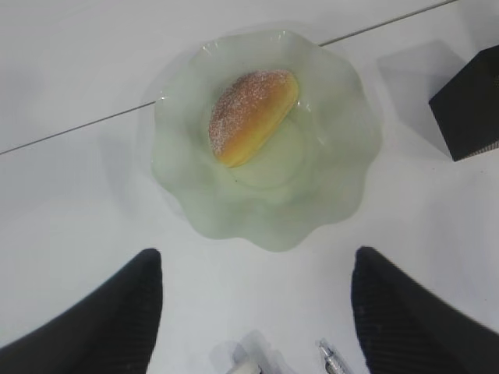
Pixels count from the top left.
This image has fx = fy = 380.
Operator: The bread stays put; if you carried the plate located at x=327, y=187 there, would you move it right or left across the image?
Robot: left
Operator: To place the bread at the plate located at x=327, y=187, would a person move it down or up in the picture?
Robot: down
